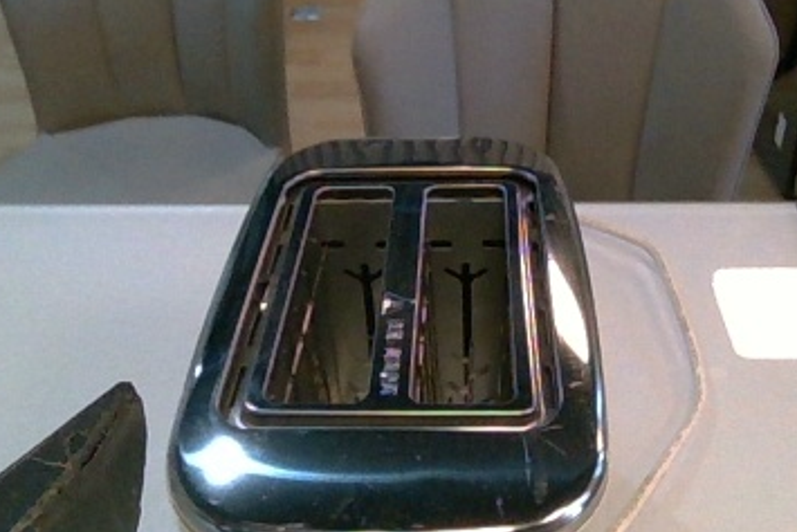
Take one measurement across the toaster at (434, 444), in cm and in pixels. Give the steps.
True span ≈ 14.5 cm
Opposite edges: (171, 444), (605, 444)
Apparent span = 605 − 171 = 434 px
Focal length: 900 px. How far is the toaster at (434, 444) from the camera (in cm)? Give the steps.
Depth = focal length × true span / apparent span = 900 × 14.5 / 434 = 30.1 cm
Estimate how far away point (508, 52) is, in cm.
112.6
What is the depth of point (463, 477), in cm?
28.2
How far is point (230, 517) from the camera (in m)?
0.278
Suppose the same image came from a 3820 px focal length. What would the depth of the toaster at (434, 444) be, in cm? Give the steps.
Depth = focal length × true span / apparent span = 3820 × 14.5 / 434 = 127.6 cm
